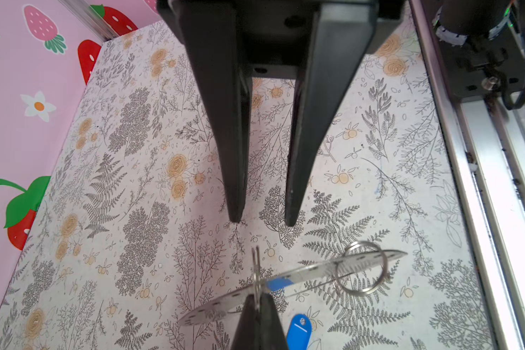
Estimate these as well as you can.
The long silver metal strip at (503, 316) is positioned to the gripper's right.
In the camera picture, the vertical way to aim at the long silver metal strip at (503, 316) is down.
